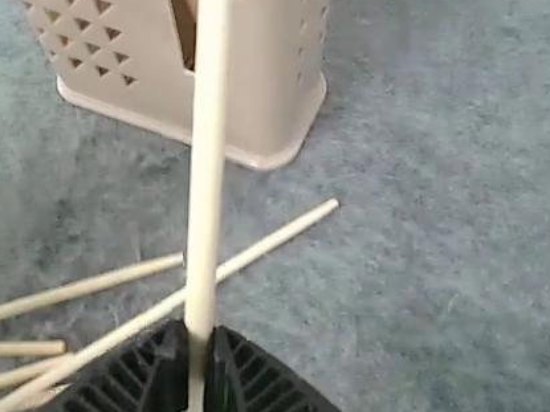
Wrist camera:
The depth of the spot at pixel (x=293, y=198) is 289 mm.
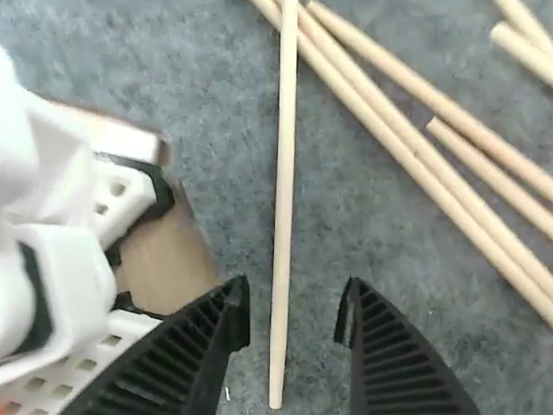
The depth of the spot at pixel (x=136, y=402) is 85 mm.
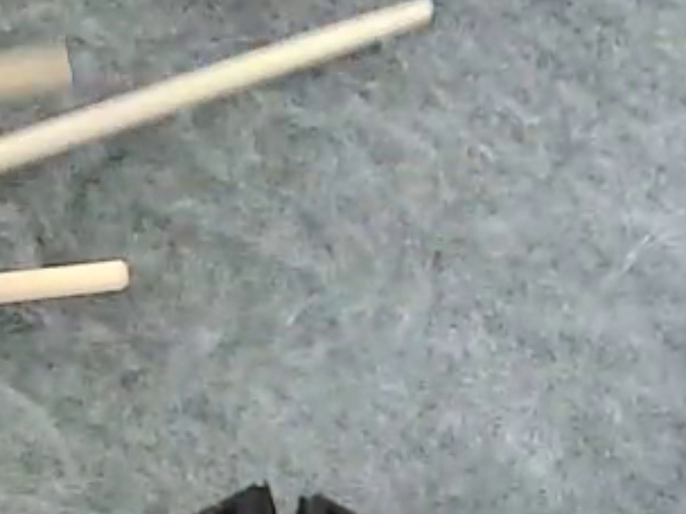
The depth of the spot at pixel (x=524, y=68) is 224 mm.
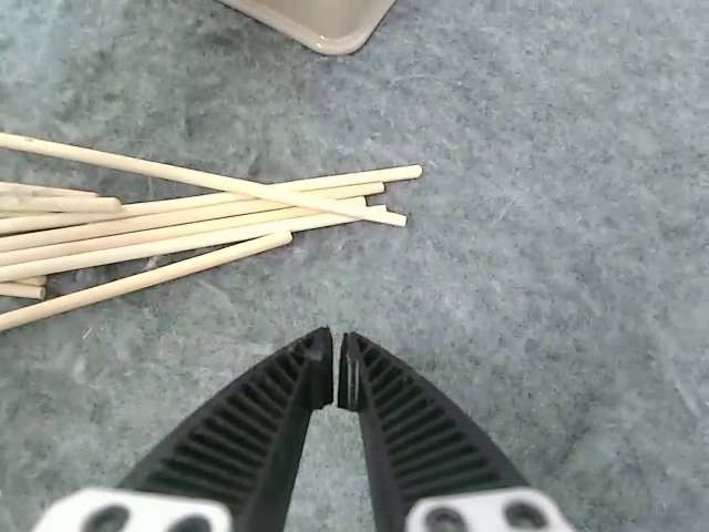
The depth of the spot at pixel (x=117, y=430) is 177 mm.
